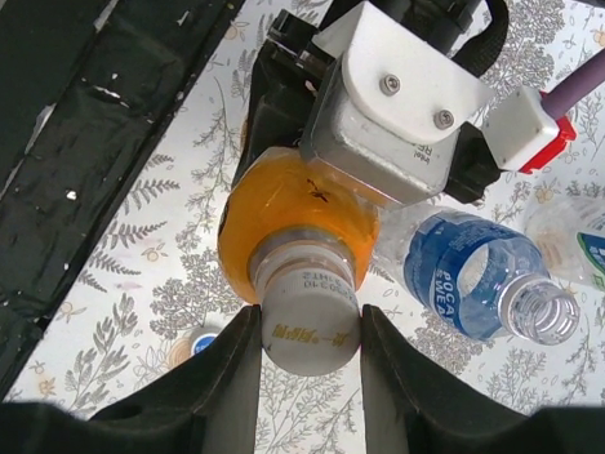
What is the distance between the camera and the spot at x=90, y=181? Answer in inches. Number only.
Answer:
14.7
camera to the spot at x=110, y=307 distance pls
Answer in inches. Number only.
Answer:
15.1
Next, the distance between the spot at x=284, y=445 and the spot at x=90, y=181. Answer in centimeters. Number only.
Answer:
26.8
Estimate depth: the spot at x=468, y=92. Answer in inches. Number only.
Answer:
6.1
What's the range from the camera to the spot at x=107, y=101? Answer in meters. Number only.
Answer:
0.367
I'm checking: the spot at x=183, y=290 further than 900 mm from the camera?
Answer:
Nope.
